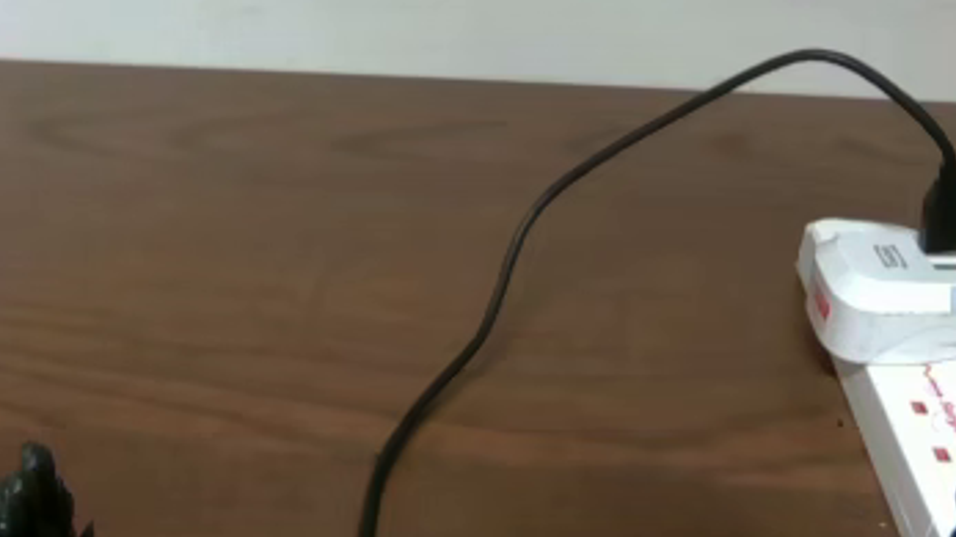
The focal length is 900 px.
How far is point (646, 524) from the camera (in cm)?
30.1
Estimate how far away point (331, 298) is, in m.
0.407
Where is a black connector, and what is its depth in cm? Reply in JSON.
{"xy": [943, 232], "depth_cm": 33.2}
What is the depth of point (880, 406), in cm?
31.9
